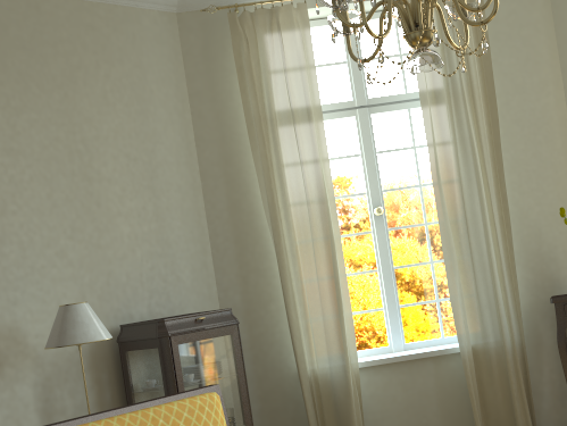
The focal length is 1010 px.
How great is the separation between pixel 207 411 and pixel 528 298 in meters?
3.53

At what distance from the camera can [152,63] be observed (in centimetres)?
700

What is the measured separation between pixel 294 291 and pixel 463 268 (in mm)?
1197

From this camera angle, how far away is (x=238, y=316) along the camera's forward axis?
709 cm

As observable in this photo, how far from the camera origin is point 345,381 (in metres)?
6.81

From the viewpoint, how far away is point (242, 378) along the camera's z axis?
21.0 feet

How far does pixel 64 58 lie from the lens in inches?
254

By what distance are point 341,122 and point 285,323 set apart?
1.58 meters

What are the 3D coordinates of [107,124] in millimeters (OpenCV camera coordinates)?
(-1142, -572, 6628)

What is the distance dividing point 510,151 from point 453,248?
0.85 m

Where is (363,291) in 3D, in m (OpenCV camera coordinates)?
(0.59, 0.58, 7.45)

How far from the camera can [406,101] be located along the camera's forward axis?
7.59 m

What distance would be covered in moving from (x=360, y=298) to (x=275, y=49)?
191 centimetres

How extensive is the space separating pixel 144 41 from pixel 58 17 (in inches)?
27.1

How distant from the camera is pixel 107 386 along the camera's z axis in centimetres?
629

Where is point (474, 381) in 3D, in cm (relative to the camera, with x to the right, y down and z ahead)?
(134, 118, 697)

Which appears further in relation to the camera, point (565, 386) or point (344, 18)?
point (565, 386)

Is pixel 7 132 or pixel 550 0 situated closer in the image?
pixel 7 132

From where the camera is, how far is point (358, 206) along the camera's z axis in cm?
750

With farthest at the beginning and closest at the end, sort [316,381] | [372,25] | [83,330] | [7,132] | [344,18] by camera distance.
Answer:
[372,25] > [316,381] > [7,132] > [83,330] > [344,18]

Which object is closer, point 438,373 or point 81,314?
point 81,314

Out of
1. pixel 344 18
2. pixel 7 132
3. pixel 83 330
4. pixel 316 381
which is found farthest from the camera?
pixel 316 381

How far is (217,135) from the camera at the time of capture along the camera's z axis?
718 centimetres
